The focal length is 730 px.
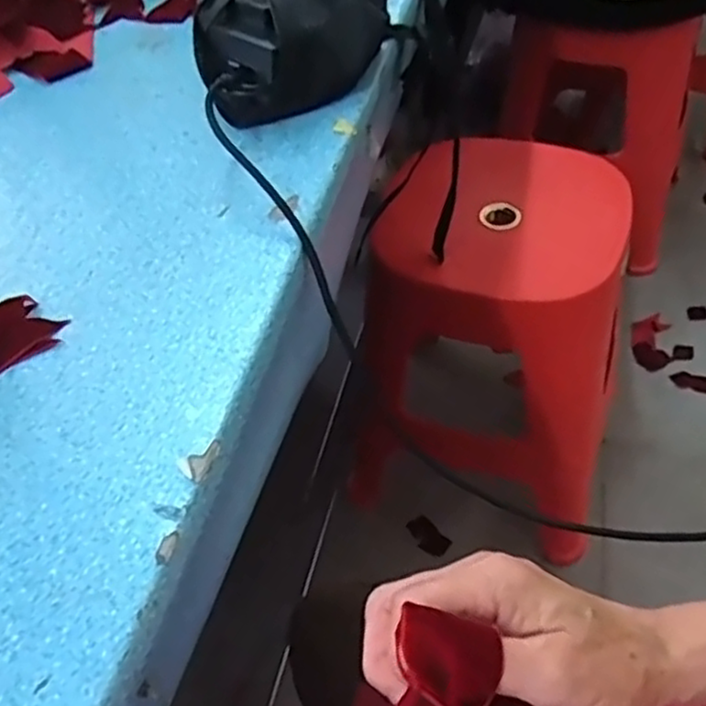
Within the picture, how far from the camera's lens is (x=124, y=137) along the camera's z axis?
551 mm

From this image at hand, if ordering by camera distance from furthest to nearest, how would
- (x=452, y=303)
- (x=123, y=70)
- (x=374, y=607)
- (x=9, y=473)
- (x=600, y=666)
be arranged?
1. (x=452, y=303)
2. (x=123, y=70)
3. (x=9, y=473)
4. (x=374, y=607)
5. (x=600, y=666)

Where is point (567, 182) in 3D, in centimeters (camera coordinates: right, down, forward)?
(26.2, -20.8, 89.3)

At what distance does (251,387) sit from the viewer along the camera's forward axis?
388mm

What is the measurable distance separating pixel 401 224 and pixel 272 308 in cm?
45.7

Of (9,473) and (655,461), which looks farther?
(655,461)

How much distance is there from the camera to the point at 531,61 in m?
1.251

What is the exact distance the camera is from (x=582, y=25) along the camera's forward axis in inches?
44.81

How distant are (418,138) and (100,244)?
1118mm

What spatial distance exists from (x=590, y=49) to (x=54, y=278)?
1.036 m

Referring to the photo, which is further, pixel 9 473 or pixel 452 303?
pixel 452 303

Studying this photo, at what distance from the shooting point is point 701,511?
1137mm

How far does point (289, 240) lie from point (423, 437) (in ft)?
1.790

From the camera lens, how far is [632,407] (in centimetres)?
123.0

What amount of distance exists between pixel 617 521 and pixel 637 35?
2.534ft

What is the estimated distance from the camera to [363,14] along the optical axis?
55.6cm

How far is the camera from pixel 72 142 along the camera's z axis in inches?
21.77

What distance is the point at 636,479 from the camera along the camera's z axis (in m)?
1.183

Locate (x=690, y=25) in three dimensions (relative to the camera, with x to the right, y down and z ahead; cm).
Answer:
(53.8, -52.2, 116.2)

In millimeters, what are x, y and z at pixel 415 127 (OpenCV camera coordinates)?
(127, -453, 1470)

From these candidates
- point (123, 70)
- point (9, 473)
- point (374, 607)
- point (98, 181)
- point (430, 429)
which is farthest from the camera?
point (430, 429)

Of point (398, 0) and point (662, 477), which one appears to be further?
point (662, 477)

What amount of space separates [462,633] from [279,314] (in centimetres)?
21.3
